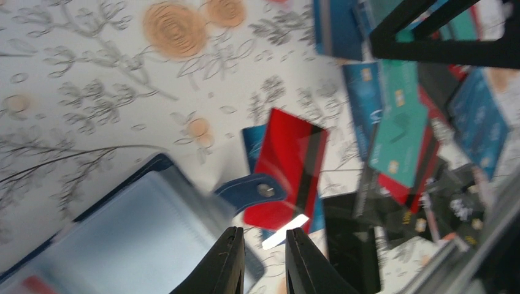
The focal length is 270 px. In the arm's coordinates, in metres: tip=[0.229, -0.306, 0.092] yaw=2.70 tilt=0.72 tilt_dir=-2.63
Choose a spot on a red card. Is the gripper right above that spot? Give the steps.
Red card: pixel (288, 172)
Where the gripper would land: (209, 216)
Offset right in the picture ≈ 0.058 m
Offset up in the picture ≈ 0.029 m
Picture right, in the arm's axes = (cos(yaw), sin(yaw)) = (cos(2.70), sin(2.70)) = (-0.904, 0.427)
Picture up, in the arm's axes = (-sin(yaw), cos(yaw)) = (-0.427, -0.904)
Move = offset right × picture right + offset up × picture up = 0.058 × (-0.904, 0.427) + 0.029 × (-0.427, -0.904) = (-0.065, -0.001) m
New position = tip + move = (0.229, -0.306) + (-0.065, -0.001) = (0.164, -0.307) m
Distance to move = √((-0.065)² + (-0.001)²) = 0.065 m
Lined up (within 0.02 m)? 0.065 ≥ 0.02, so no
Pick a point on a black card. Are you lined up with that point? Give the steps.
Black card: pixel (346, 233)
Where the gripper would land: (209, 216)
Offset right in the picture ≈ 0.112 m
Offset up in the picture ≈ -0.020 m
Picture right, in the arm's axes = (cos(yaw), sin(yaw)) = (cos(2.70), sin(2.70)) = (-0.904, 0.427)
Picture up, in the arm's axes = (-sin(yaw), cos(yaw)) = (-0.427, -0.904)
Move = offset right × picture right + offset up × picture up = 0.112 × (-0.904, 0.427) + (-0.020) × (-0.427, -0.904) = (-0.093, 0.066) m
New position = tip + move = (0.229, -0.306) + (-0.093, 0.066) = (0.136, -0.240) m
Distance to move = √((-0.093)² + 0.066²) = 0.114 m
Lined up (within 0.02 m)? 0.114 ≥ 0.02, so no
